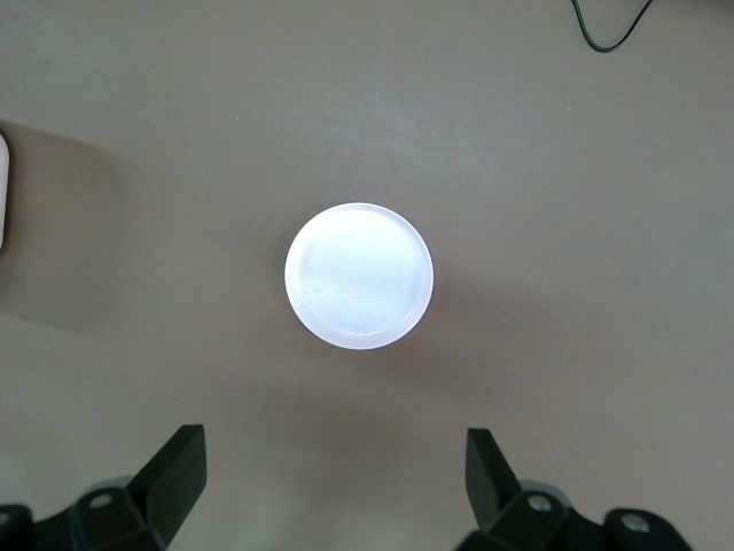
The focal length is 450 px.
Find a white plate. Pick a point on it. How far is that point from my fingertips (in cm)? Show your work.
Where the fingertips would meet: at (340, 439), depth ≈ 16.4 cm
White plate: at (358, 263), depth ≈ 55.9 cm
Forward = object depth - fingertip depth = 55.9 - 16.4 = 39.5 cm
Right of the fingertips ≈ -0.4 cm
Down from the fingertips ≈ -7.7 cm
Straight-line distance = √(forward² + right² + down²) = √(39.5² + (-0.4)² + (-7.7)²) = 40.2 cm
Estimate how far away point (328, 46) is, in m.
0.525
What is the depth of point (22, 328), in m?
0.620
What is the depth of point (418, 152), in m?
0.538
